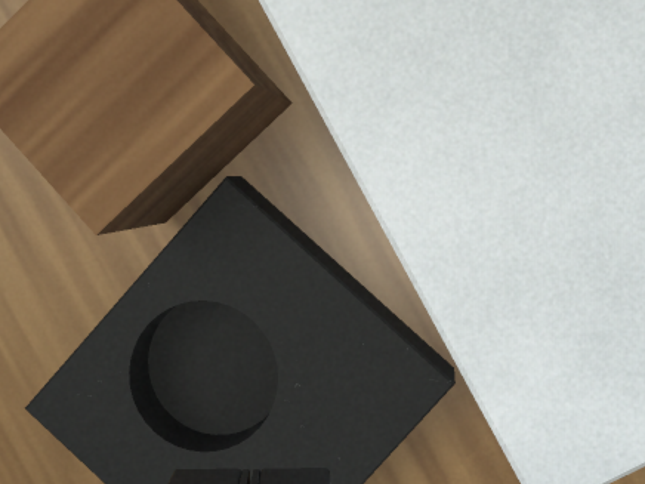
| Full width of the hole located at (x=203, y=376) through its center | 3.1 cm |
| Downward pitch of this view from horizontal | 81° |
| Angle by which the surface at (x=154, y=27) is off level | 0° |
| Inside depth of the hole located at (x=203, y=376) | 1.1 cm |
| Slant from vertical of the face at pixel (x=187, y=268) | 90° |
